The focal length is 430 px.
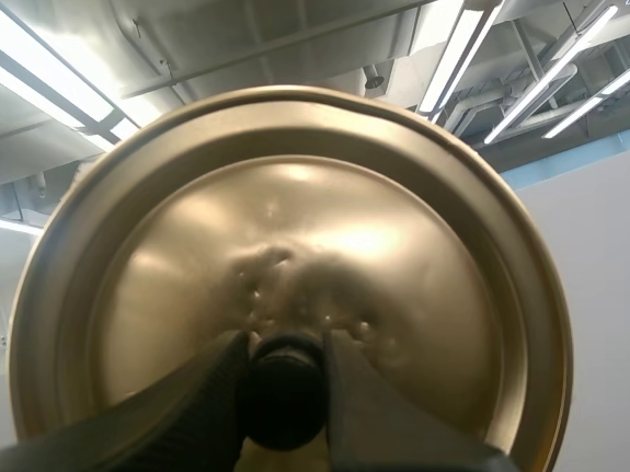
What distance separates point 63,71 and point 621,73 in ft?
15.034

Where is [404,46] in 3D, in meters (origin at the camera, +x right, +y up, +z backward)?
(0.534, 1.125, -2.517)

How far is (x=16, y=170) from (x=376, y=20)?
9.203ft

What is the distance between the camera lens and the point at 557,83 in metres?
3.689

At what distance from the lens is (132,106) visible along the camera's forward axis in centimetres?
257.0

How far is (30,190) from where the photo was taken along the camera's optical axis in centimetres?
382.0

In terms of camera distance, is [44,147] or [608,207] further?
[44,147]

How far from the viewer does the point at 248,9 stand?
2076 mm

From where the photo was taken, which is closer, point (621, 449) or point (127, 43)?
point (621, 449)

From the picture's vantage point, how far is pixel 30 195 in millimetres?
3803

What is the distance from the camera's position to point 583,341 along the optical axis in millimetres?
406

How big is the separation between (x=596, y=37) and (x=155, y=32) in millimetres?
3160

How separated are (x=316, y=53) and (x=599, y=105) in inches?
153.44

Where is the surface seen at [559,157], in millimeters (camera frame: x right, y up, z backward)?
(2778, 898, -4723)

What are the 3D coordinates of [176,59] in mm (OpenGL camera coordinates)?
(-732, 938, -2298)

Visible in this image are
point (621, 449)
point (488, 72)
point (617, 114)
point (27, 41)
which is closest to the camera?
point (621, 449)

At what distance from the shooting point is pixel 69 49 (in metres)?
2.108

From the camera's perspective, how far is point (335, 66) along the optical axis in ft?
8.456

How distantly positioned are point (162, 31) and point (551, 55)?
3027 mm

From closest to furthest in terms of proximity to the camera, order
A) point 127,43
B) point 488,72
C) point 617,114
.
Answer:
point 127,43
point 488,72
point 617,114

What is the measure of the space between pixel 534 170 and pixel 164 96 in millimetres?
4029

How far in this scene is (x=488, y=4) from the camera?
0.963m
